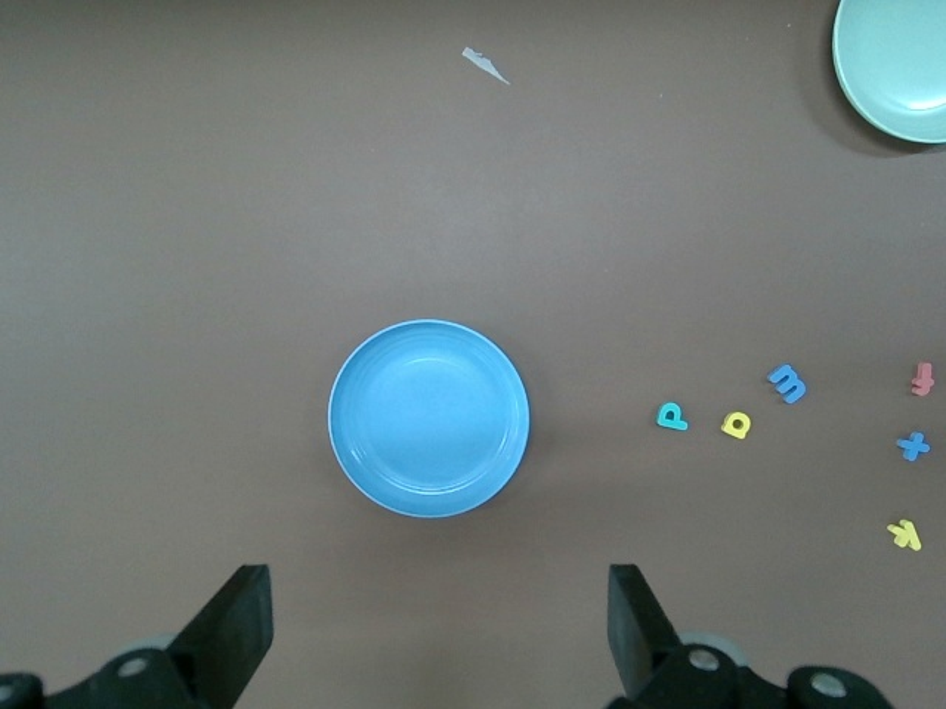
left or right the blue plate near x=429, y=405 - left
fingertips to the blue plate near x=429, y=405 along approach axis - 42 centimetres
